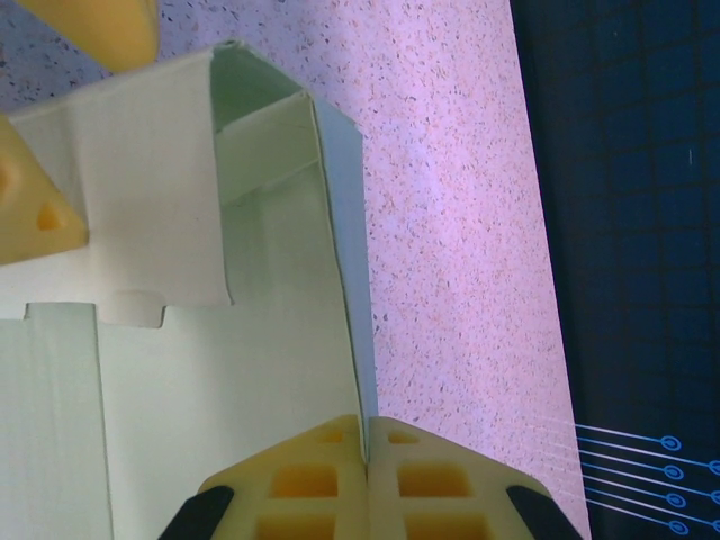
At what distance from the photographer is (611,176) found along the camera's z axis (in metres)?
0.404

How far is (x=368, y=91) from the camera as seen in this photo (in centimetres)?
24.8

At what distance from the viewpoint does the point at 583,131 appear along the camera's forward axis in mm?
405

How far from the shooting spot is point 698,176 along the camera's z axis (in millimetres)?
365

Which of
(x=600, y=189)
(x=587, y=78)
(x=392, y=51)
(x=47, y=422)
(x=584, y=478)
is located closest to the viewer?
(x=47, y=422)

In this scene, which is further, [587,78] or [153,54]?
[587,78]

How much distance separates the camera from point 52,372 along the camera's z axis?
13.8 centimetres

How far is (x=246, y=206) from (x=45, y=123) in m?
0.050

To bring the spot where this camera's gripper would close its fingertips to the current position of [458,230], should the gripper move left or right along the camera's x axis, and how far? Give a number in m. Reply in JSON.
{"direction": "right", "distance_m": 0.068}

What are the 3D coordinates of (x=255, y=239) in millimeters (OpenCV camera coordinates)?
(-30, -10, 127)

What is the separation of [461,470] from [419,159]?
9.36 inches

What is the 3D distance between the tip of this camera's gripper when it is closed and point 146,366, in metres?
0.094

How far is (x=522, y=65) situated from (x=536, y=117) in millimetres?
49

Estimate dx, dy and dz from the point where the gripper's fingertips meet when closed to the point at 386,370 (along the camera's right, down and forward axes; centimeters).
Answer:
(1.3, 2.1, 16.1)

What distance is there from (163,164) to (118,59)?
65mm

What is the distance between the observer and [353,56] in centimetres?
23.9

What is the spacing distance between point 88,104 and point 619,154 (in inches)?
16.96

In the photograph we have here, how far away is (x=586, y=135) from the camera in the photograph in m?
0.405

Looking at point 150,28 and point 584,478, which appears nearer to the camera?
point 150,28

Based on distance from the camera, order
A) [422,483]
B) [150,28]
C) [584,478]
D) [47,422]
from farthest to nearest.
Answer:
[584,478], [47,422], [150,28], [422,483]

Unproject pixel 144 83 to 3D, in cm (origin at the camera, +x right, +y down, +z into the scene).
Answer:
(-3.6, -3.1, 7.2)

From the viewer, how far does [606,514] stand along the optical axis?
0.532 metres

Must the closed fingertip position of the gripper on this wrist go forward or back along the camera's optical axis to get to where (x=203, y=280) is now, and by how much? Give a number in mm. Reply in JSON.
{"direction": "back", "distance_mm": 22}

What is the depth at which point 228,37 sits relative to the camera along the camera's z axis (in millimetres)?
185

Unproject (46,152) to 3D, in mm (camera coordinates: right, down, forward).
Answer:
(-60, -23, 83)

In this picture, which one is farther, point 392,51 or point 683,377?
point 683,377

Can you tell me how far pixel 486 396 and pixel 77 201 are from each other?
32.1cm
